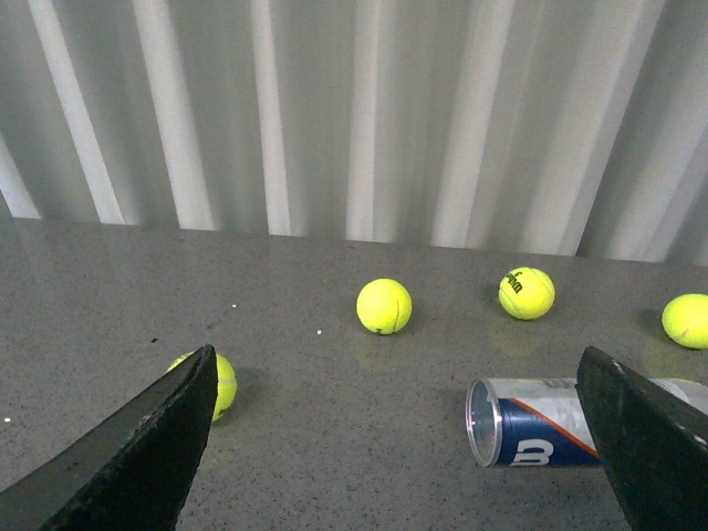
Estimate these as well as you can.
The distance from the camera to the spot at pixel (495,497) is 14.7 inches.
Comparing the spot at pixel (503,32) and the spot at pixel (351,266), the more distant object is the spot at pixel (351,266).
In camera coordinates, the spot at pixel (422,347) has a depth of 21.0 inches.
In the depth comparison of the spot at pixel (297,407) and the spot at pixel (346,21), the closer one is the spot at pixel (297,407).
